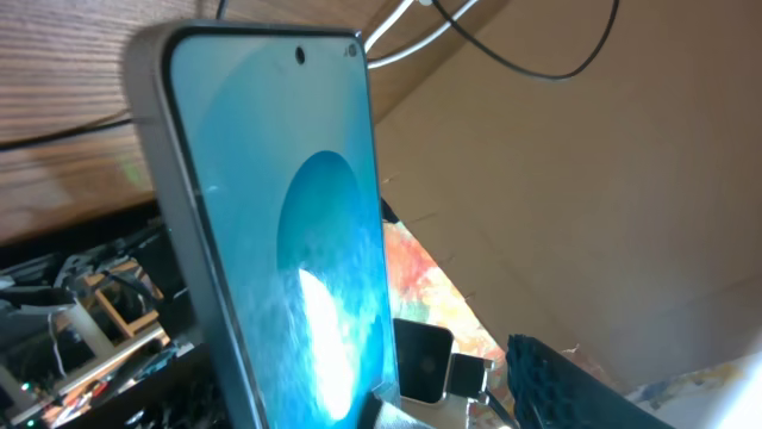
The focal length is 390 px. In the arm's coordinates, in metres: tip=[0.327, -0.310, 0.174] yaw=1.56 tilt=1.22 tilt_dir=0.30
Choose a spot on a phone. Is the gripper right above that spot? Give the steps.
Phone: pixel (247, 93)
Going straight down, the gripper lands at: (334, 298)
Error right in the image ≈ 0.018 m (as if seen from straight overhead; perspective puts the point's pixel left of the landing spot)
Error up in the image ≈ 0.031 m
Image right, in the arm's axes = (cos(yaw), sin(yaw)) = (cos(1.56), sin(1.56)) = (0.011, 1.000)
Image up, in the arm's axes = (-sin(yaw), cos(yaw)) = (-1.000, 0.011)
Move = error right · image right + error up · image up = 0.018 · (0.011, 1.000) + 0.031 · (-1.000, 0.011) = (-0.031, 0.018) m
Target = tip + move = (0.327, -0.310) + (-0.031, 0.018) = (0.296, -0.292) m
Length of the move = √((-0.031)² + 0.018²) = 0.036 m
Lined up (within 0.02 m)? 0.036 ≥ 0.02, so no
